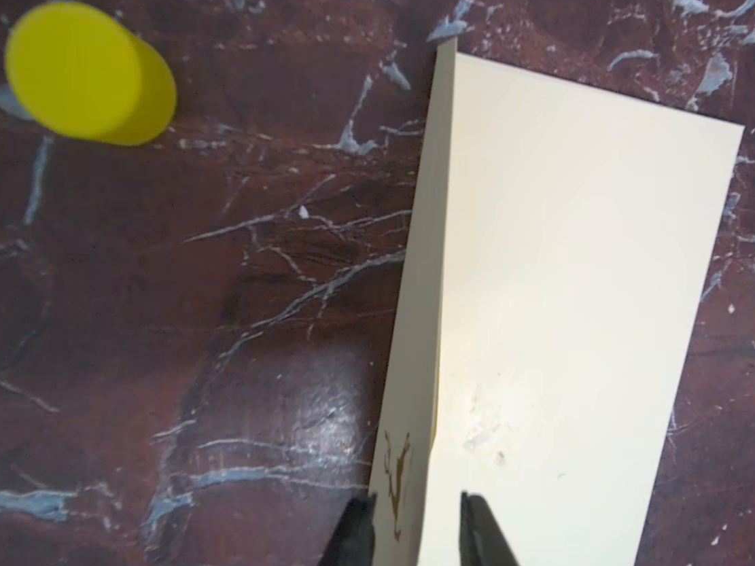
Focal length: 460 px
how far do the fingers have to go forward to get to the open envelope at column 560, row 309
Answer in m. 0.068
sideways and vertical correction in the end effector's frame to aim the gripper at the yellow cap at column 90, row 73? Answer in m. 0.067 left / 0.077 up
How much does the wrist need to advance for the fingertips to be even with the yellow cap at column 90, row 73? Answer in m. 0.037
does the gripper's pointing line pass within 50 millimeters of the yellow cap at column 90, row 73 nope
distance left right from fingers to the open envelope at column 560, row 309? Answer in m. 0.049 right
